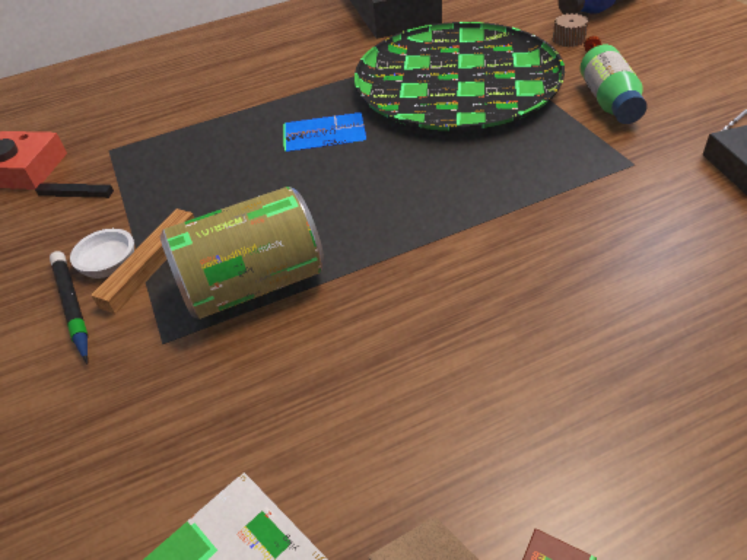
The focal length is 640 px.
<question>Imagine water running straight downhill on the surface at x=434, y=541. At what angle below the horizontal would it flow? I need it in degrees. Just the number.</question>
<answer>30</answer>
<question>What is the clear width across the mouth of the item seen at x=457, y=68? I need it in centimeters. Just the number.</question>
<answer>22.6</answer>
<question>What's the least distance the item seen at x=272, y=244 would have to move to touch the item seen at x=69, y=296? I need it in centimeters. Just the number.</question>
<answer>7.9</answer>
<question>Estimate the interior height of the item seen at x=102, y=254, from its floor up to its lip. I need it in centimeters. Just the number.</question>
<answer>1.0</answer>
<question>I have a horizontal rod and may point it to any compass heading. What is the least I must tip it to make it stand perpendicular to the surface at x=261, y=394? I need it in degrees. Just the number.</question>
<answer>90</answer>
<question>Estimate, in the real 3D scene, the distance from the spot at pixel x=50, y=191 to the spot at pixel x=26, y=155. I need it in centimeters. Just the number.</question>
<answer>5.0</answer>
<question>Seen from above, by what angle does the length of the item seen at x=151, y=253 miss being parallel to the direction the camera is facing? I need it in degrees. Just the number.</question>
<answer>30</answer>
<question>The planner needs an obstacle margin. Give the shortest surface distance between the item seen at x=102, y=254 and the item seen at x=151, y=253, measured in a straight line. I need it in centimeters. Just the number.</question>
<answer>0.6</answer>
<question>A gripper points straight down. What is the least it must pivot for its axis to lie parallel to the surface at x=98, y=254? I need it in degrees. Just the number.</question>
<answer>89</answer>
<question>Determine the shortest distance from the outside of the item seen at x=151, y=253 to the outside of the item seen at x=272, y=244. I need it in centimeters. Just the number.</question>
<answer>3.2</answer>
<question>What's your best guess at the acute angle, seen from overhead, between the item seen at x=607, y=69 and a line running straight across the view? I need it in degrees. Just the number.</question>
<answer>86</answer>
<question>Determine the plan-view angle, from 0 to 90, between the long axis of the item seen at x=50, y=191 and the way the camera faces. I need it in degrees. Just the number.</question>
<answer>77</answer>
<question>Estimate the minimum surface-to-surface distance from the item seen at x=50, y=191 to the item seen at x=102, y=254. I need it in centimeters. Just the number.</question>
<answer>6.7</answer>
